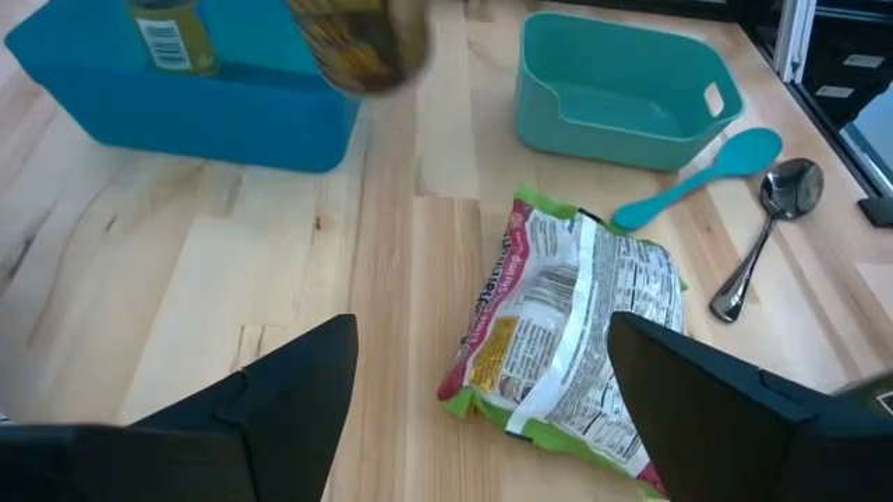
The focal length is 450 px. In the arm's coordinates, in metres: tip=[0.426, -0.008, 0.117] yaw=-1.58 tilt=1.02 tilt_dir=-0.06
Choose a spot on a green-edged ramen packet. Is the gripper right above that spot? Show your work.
Green-edged ramen packet: at (572, 328)
Where the gripper would land: (448, 466)
Error right in the picture ≈ 0.053 m
Error up in the picture ≈ 0.049 m
Picture right, in the arm's axes = (cos(yaw), sin(yaw)) = (cos(-1.58), sin(-1.58)) = (-0.009, -1.000)
Picture up, in the arm's axes = (-sin(yaw), cos(yaw)) = (1.000, -0.009)
Move = error right * picture right + error up * picture up = 0.053 * (-0.009, -1.000) + 0.049 * (1.000, -0.009) = (0.049, -0.053) m
Target = tip + move = (0.426, -0.008) + (0.049, -0.053) = (0.475, -0.061) m
Distance to move = sqrt(0.049^2 + (-0.053)^2) = 0.072 m
Lined up (within 0.02 m)? 0.072 >= 0.02, so no
